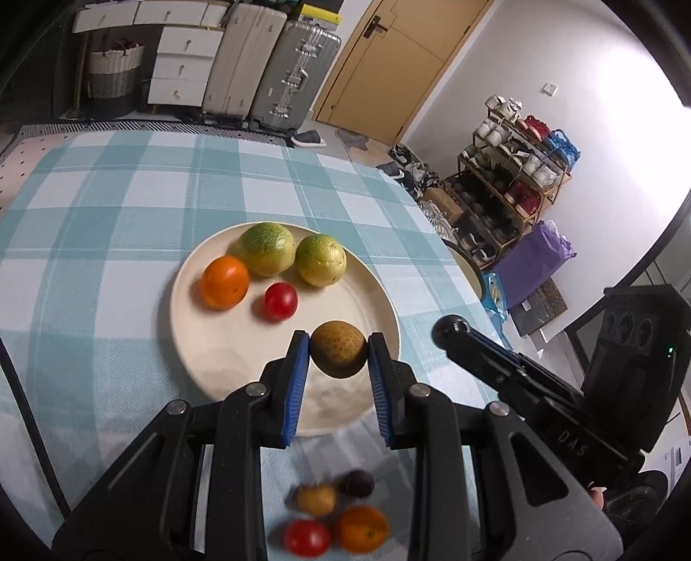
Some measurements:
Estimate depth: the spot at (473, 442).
0.062 m
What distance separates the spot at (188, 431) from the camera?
0.056 m
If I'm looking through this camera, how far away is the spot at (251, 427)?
0.061 m
